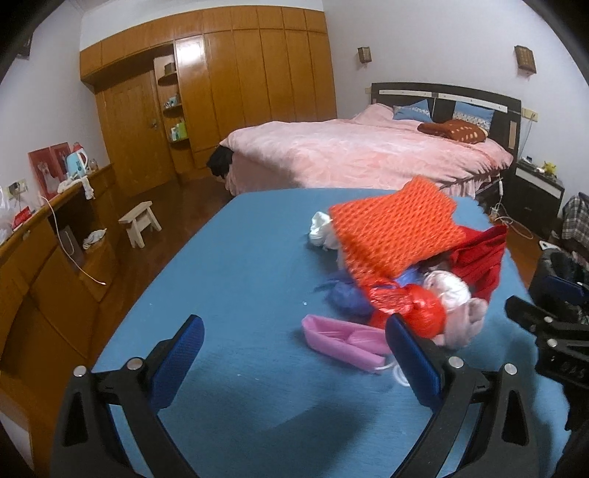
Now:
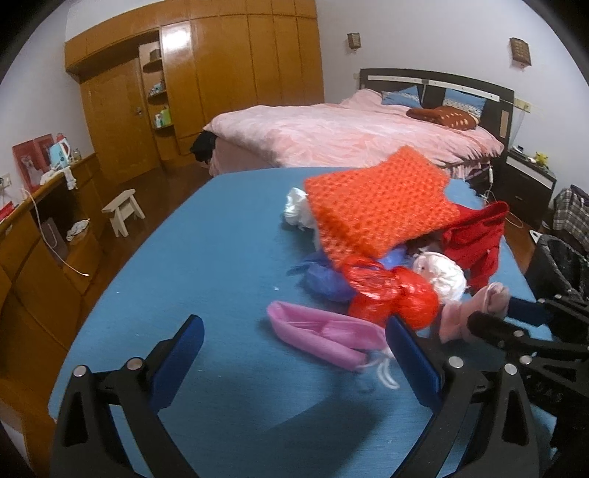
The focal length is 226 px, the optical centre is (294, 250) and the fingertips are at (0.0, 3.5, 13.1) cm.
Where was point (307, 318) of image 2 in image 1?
[335, 329]
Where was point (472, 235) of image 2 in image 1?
[476, 254]
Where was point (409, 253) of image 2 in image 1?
[421, 271]
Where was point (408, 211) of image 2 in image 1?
[420, 236]
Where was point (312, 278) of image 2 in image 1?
[338, 295]
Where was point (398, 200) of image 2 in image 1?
[411, 226]
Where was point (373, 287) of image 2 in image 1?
[390, 304]
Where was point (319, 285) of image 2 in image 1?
[344, 301]
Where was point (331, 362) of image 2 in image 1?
[355, 365]
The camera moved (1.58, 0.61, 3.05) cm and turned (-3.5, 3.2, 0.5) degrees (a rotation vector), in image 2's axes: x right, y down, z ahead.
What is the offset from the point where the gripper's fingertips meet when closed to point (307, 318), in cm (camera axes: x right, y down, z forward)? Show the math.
Match in image 1: (335, 329)
Lens distortion: too large to triangulate
Estimated depth ≈ 15.1 cm
Right of the camera ≈ 0.9 cm
Down from the camera ≈ 4.7 cm
From the fingertips = (right, down, depth) − fingertips = (0.9, 4.7, 15.1) − (0.0, 3.5, 13.1) = (0.9, 1.2, 2.0) cm
Between the fingers? no
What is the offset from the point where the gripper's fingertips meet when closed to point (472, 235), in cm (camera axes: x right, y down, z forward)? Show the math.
Match in image 1: (476, 254)
Lens distortion: too large to triangulate
Estimated depth ≈ 17.0 cm
Right of the camera ≈ 17.4 cm
Down from the camera ≈ -1.6 cm
From the fingertips = (right, down, depth) − fingertips = (17.4, -1.6, 17.0) − (0.0, 3.5, 13.1) = (17.4, -5.1, 3.9) cm
Between the fingers? no
